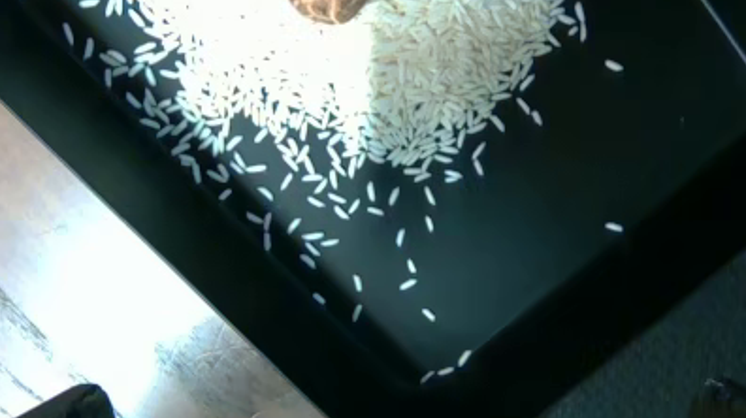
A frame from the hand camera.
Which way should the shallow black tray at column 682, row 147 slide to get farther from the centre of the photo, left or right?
right
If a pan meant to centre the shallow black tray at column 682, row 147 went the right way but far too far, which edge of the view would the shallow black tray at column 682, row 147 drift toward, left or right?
left
